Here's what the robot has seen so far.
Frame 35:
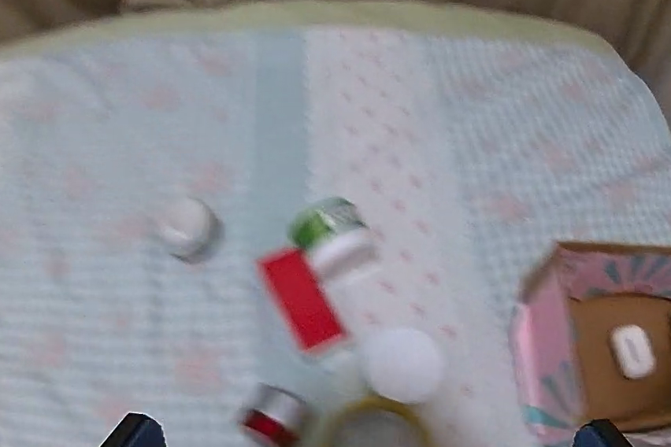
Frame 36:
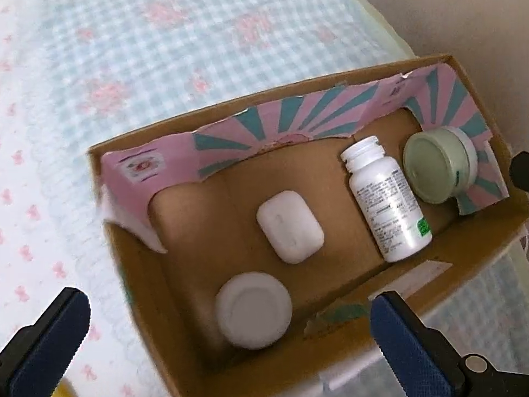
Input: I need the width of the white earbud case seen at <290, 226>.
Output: 4.4 cm
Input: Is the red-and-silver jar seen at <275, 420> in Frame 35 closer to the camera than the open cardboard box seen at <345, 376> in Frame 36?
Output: no
